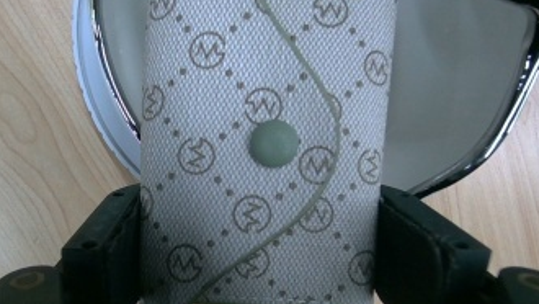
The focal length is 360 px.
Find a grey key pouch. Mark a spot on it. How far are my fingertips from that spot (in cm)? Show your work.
Where the fingertips would meet: pixel (252, 205), depth ≈ 11.2 cm
Grey key pouch: pixel (263, 152), depth ≈ 7.9 cm
Ahead = object depth - fingertip depth = 7.9 - 11.2 = -3.3 cm
Right of the fingertips ≈ 0.0 cm
Down from the fingertips ≈ -1.4 cm
Total distance = √(ahead² + right² + down²) = √((-3.3)² + 0.0² + (-1.4)²) = 3.6 cm
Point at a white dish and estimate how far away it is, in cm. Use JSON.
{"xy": [451, 79], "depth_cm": 11.6}
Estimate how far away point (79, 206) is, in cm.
17.8
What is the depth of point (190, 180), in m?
0.08
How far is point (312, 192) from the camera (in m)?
0.08
